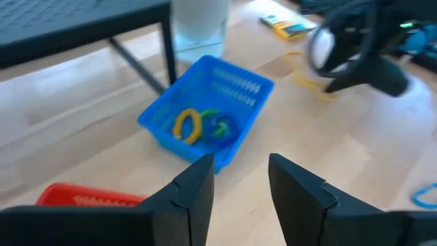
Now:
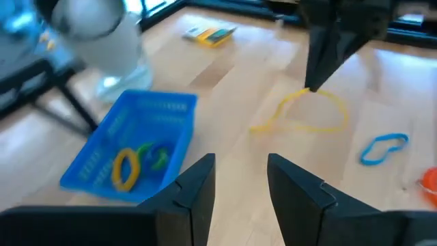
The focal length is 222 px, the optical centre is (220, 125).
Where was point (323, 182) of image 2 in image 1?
on the gripper
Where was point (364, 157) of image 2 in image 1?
[418, 197]
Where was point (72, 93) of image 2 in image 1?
[171, 41]
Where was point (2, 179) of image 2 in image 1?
[76, 98]
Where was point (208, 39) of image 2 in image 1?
[284, 30]
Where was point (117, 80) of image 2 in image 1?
[192, 41]
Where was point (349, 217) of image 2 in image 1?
on the gripper
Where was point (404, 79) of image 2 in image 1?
out of view
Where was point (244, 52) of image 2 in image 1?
[317, 55]
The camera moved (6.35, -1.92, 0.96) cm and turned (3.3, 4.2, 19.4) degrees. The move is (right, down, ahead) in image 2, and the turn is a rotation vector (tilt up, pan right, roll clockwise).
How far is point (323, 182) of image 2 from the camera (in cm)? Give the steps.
In image 1: it moves with the camera, so can't triangulate
Depth ≈ 7.6 cm
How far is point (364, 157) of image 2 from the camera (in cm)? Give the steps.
In image 1: (418, 197)
Lens distortion: small
With the camera's turn undone = (418, 197) rotated by (-3.3, -4.2, -19.4) degrees = (406, 142)
Shift in x = 406 − 364 = 42 px
Pixels from centre = 406 − 220 = 186 px
Depth = (focal length × move right − pixels from centre × move ahead) / shift = (222 × 6.35 − 186 × 0.96) / 42 = (1409.7 − 178.56) / 42 = 1231.14 / 42 = 29.3 cm
